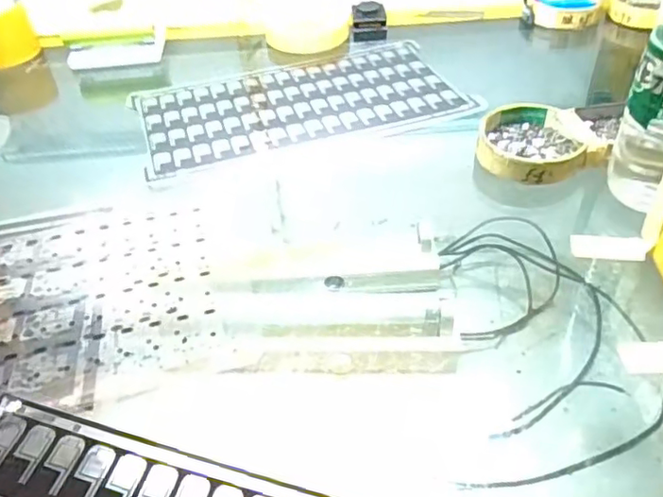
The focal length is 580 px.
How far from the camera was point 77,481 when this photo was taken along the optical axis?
27.1 cm

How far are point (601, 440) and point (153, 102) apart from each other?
19.61 inches

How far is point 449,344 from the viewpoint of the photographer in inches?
19.56

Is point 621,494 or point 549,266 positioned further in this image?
point 549,266

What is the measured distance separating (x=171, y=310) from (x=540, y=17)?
54.4 centimetres

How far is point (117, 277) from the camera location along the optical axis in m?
0.384

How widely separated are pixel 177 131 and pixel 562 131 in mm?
332

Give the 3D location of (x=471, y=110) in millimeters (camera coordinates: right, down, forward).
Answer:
(129, -127, 534)

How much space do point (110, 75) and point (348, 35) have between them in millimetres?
276

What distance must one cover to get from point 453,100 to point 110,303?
35.3 cm

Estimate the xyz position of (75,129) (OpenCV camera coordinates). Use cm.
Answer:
(-36.7, -16.9, 83.0)

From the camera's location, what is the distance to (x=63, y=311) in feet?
1.194

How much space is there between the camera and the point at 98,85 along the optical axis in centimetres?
66.4

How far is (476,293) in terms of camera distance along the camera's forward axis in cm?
59.4

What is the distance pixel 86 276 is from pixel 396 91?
332 millimetres

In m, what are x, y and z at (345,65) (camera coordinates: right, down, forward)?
(0.014, -0.191, 0.608)

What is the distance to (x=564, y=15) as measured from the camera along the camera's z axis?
2.131ft

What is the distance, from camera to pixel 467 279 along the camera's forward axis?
1.996 ft

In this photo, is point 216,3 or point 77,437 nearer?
point 77,437

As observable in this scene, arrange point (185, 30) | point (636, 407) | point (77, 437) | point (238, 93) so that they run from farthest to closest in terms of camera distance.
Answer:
1. point (185, 30)
2. point (238, 93)
3. point (636, 407)
4. point (77, 437)

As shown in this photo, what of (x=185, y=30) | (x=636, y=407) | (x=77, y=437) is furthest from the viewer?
(x=185, y=30)

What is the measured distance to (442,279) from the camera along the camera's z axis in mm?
607

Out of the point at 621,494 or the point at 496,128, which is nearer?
the point at 621,494
